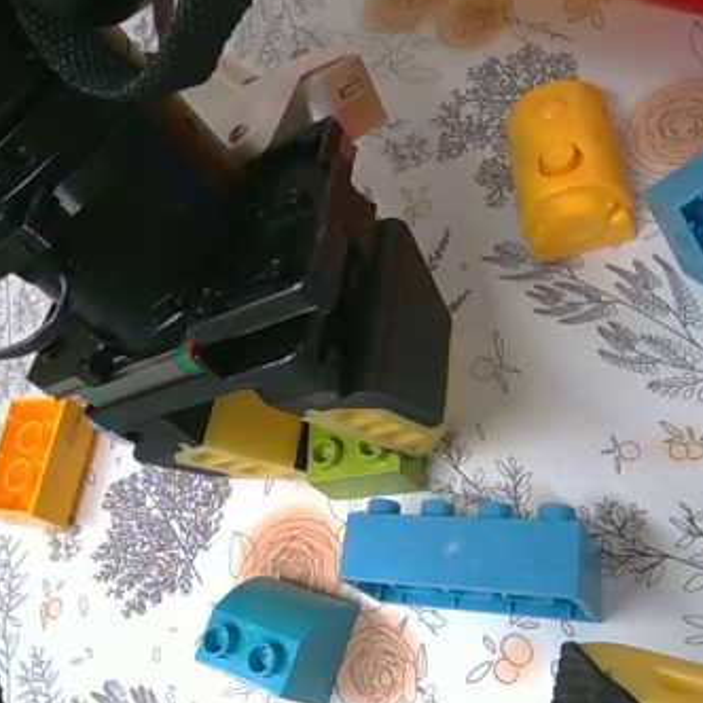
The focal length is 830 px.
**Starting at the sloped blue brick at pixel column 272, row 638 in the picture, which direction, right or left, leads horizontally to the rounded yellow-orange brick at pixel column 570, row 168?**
right

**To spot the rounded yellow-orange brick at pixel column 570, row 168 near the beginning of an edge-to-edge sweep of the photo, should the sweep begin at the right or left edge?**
right

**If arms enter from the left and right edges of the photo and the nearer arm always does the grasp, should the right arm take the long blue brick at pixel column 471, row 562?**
yes

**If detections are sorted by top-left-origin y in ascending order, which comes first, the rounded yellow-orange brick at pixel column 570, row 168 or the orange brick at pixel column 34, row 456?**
the rounded yellow-orange brick

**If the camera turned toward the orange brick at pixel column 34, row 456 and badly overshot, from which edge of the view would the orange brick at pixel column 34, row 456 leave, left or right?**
right

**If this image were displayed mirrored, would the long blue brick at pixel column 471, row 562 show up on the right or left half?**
left

